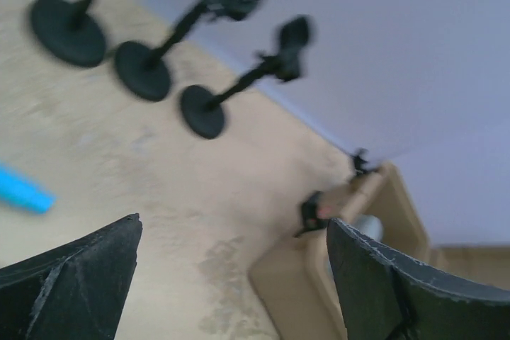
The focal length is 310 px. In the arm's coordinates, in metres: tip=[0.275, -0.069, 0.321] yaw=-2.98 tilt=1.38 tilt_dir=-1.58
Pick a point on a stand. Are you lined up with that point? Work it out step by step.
Stand: pixel (67, 31)
Going straight down, the gripper lands at: (65, 282)
Offset right in the image ≈ -0.089 m
Offset up in the image ≈ 0.325 m
Image right, in the arm's axes = (cos(yaw), sin(yaw)) = (cos(-2.98), sin(-2.98)) = (-0.987, -0.161)
Image up, in the arm's axes = (-sin(yaw), cos(yaw)) = (0.161, -0.987)
Move = offset right * image right + offset up * image up = -0.089 * (-0.987, -0.161) + 0.325 * (0.161, -0.987) = (0.140, -0.306) m
Goal = tip + move = (0.275, -0.069) + (0.140, -0.306) = (0.415, -0.375) m
Length of the move = sqrt(0.140^2 + (-0.306)^2) = 0.337 m
Lined up (within 0.02 m)? 0.337 >= 0.02, so no
